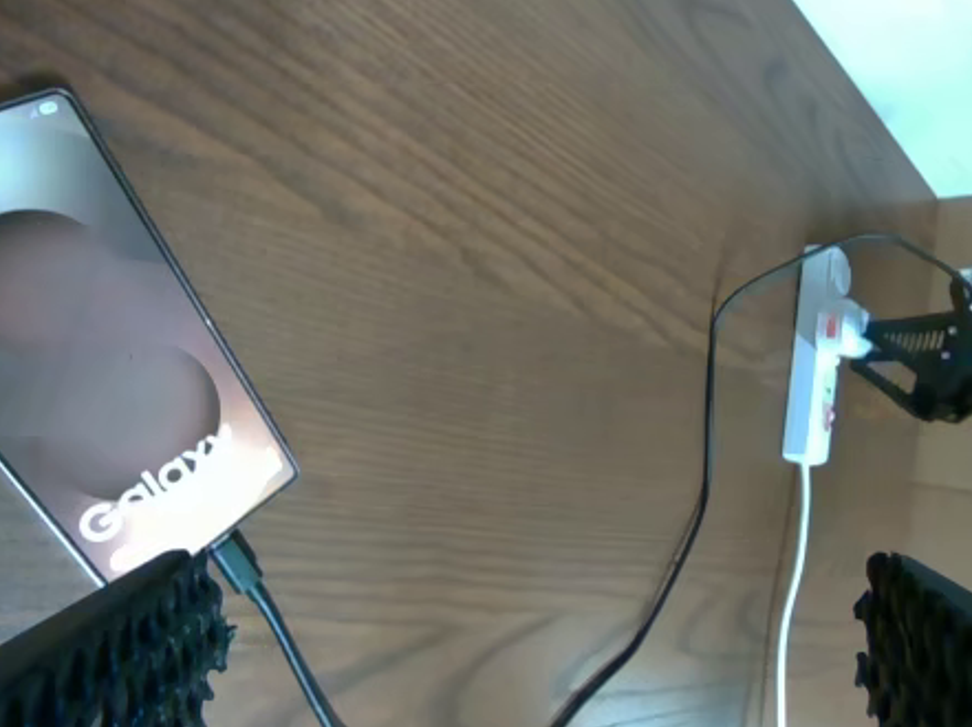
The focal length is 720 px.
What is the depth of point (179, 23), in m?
0.26
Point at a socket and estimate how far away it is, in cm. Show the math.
Location: (814, 362)
Opposite edges: (818, 465), (842, 253)
Apparent size = sqrt((842 - 818)**2 + (465 - 253)**2) = 213 px
Real size ~ 20.2 cm
Distance from the camera = focal length * real size / apparent size = 720 * 20.2 / 213 = 68.3 cm
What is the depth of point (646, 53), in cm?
48.2
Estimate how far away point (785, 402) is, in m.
0.66
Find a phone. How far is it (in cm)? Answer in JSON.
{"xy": [56, 340], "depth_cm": 22.9}
